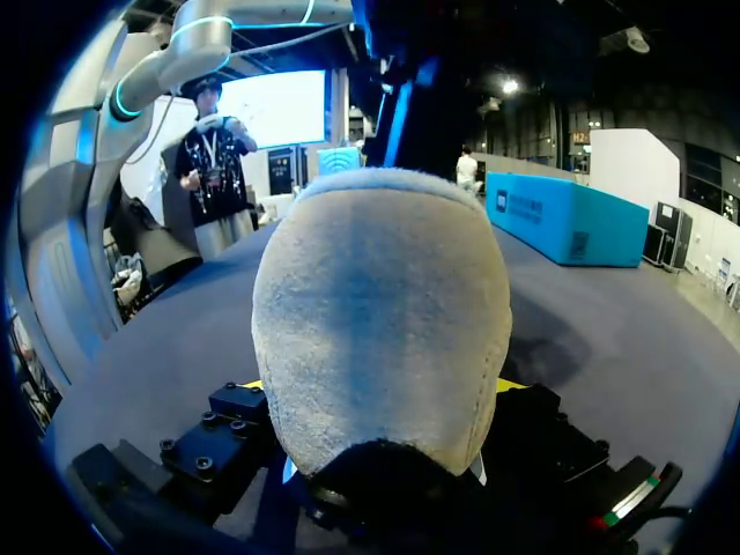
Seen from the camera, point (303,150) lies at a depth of 393.5 cm.
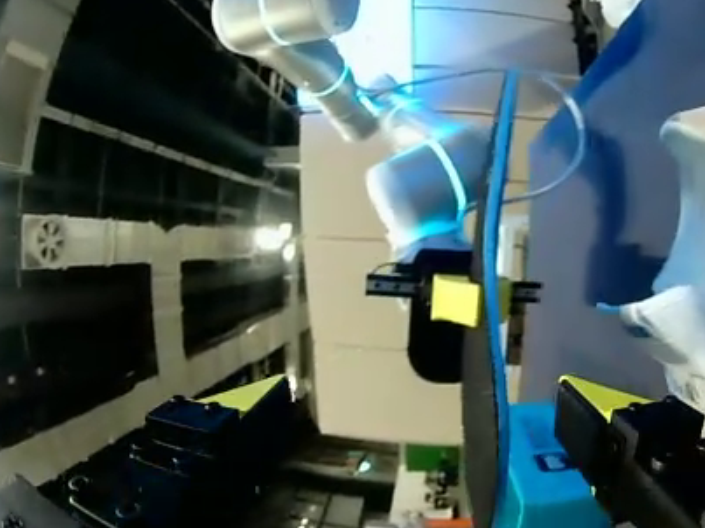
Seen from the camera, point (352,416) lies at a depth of 264.1 cm.
